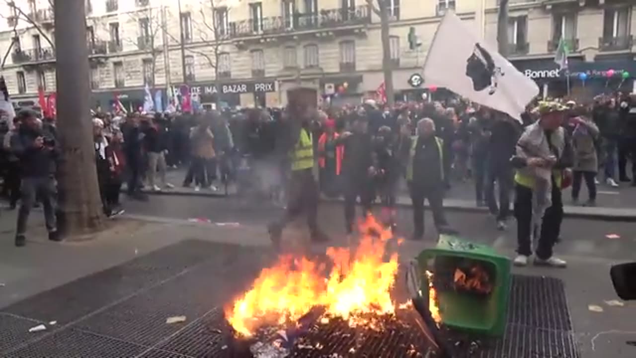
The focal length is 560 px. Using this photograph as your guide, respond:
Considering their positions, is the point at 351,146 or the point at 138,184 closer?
the point at 351,146

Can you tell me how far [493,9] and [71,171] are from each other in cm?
2720

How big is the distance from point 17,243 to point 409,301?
5.92 metres

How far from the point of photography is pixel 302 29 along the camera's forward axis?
103 ft

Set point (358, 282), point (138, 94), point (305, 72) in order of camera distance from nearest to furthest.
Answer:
1. point (358, 282)
2. point (305, 72)
3. point (138, 94)

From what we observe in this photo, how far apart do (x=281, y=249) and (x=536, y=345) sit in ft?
11.8

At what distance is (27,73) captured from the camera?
157 ft

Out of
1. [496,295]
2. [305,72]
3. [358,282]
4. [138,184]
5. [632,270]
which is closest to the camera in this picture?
[632,270]

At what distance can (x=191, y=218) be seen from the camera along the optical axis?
32.1 feet

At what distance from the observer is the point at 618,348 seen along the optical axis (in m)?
4.07

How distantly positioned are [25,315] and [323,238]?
3.63 m

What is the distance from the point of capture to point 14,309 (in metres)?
5.39

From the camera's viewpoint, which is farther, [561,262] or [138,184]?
[138,184]

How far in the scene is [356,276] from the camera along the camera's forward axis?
17.2 feet

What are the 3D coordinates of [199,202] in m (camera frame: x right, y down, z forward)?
(-2.44, 0.48, 11.48)

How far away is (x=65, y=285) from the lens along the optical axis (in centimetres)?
602

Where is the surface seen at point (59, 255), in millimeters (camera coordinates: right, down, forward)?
(-3337, 993, 7219)

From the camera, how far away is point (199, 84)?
1512 inches

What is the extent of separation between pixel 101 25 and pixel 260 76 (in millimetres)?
18982

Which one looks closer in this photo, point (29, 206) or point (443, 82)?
point (443, 82)

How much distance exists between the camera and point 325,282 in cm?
529

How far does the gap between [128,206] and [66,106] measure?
12.2 ft

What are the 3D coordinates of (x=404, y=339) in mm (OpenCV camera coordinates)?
(644, 1196, 4168)
